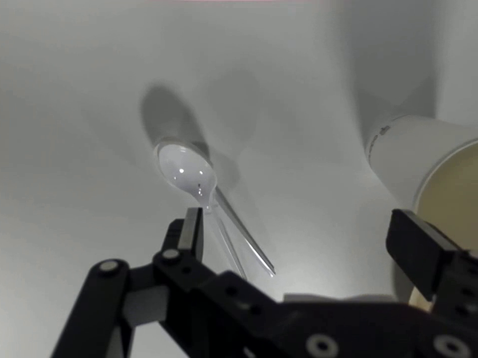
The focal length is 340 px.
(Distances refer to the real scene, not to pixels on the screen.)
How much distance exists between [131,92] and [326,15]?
5.53 inches

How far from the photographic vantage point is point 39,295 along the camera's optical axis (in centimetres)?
30.1

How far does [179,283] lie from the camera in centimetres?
9.9

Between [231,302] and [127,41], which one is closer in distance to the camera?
[231,302]

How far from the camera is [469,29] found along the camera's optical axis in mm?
240

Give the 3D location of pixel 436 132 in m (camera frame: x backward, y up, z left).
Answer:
(-0.207, 0.028, -0.117)

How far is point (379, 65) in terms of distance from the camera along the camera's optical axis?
0.244 m

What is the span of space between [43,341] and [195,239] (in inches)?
11.64

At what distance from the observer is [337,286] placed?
1.074ft

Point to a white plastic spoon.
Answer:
[187, 172]

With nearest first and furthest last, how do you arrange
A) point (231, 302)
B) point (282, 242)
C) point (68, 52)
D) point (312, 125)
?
point (231, 302) → point (68, 52) → point (312, 125) → point (282, 242)

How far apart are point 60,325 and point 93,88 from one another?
0.756 ft

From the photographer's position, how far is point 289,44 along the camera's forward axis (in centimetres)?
23.3

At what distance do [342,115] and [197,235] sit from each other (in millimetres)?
172

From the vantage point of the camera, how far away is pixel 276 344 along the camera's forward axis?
7.1 cm

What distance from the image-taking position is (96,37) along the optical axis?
21.8 cm

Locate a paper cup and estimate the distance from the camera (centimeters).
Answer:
[411,149], 21.2 centimeters

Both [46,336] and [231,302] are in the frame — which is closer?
[231,302]

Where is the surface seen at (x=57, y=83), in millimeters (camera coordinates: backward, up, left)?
(-228, 65, 124)
